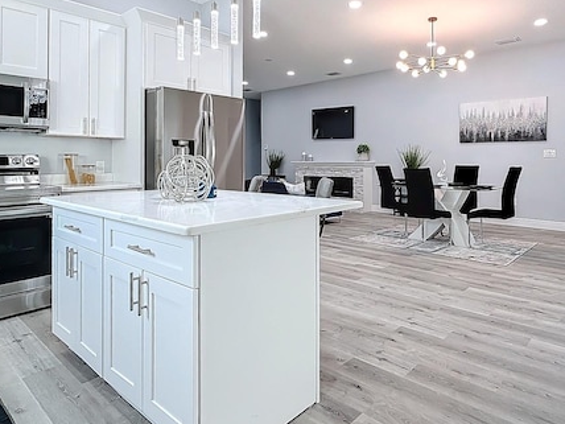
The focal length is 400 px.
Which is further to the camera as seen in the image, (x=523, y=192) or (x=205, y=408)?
(x=523, y=192)

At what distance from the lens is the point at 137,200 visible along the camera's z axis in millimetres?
2203

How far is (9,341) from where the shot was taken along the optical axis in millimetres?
2766

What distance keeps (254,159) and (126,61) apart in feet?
26.1

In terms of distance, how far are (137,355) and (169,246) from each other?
0.54 m

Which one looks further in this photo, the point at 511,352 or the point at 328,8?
the point at 328,8

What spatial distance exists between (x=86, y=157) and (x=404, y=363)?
137 inches

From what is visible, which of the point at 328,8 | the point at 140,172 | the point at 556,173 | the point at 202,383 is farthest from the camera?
the point at 556,173

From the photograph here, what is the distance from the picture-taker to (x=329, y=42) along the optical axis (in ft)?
20.0

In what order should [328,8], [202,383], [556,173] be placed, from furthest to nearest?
1. [556,173]
2. [328,8]
3. [202,383]

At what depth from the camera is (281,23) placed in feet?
17.5

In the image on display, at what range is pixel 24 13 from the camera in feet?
11.0

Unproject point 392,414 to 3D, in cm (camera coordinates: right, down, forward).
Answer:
(49, 87, 176)

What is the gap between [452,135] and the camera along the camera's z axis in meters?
7.00

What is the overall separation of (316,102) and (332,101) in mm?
488

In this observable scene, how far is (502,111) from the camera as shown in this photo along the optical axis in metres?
6.29

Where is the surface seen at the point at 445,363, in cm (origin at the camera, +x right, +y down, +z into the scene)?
(89, 82, 215)

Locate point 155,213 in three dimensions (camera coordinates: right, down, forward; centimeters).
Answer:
(-49, 0, 166)

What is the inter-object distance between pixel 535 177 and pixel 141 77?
591 cm

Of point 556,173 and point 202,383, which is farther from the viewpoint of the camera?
point 556,173

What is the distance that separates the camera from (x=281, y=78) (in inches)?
350

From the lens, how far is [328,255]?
4667 millimetres

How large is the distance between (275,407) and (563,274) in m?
3.37
